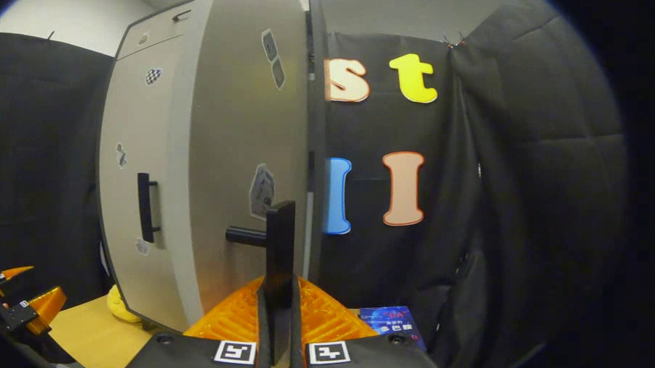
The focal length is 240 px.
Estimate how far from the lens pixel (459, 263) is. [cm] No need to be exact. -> 87 cm
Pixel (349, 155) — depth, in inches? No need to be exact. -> 35 in
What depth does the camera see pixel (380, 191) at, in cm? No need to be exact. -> 90 cm
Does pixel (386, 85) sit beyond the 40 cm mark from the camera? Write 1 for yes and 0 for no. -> 1
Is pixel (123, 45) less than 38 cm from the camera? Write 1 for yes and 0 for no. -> 1
